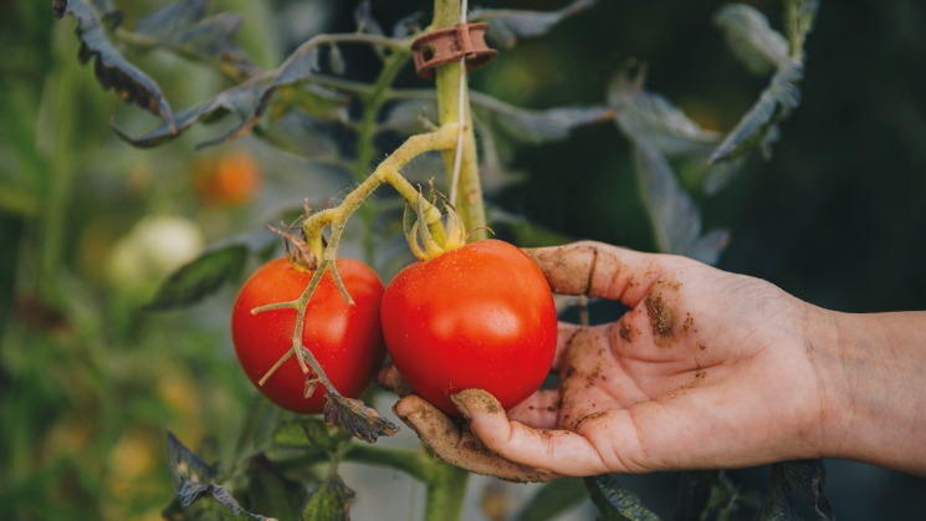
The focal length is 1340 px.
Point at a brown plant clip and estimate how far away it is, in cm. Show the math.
Pixel: (451, 47)
Opposite edges: (413, 56), (485, 41)
Size in the image = √((485 − 413)² + (56 − 41)²) = 74 px
Actual size ≈ 3.1 cm
Distance from the camera = focal length × actual size ÷ size in the image = 1340 × 3.1 ÷ 74 = 56.1 cm
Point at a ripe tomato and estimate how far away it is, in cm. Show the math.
Pixel: (471, 323)
Opposite edges: (383, 327), (556, 320)
Size in the image = √((556 − 383)² + (327 − 320)²) = 173 px
Actual size ≈ 7.0 cm
Distance from the camera = focal length × actual size ÷ size in the image = 1340 × 7.0 ÷ 173 = 54.2 cm
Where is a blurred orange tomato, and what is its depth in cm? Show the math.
Pixel: (228, 178)
Opposite edges: (194, 182), (260, 173)
Size in the image = √((260 − 194)² + (182 − 173)²) = 67 px
Actual size ≈ 5.1 cm
Distance from the camera = focal length × actual size ÷ size in the image = 1340 × 5.1 ÷ 67 = 102.0 cm
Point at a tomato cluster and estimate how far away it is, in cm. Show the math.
Pixel: (412, 321)
Opposite edges: (233, 333), (556, 321)
Size in the image = √((556 − 233)² + (333 − 321)²) = 323 px
Actual size ≈ 13.2 cm
Distance from the camera = focal length × actual size ÷ size in the image = 1340 × 13.2 ÷ 323 = 54.8 cm
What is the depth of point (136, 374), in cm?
85.6
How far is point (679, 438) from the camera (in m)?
0.56
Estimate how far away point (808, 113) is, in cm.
98.0
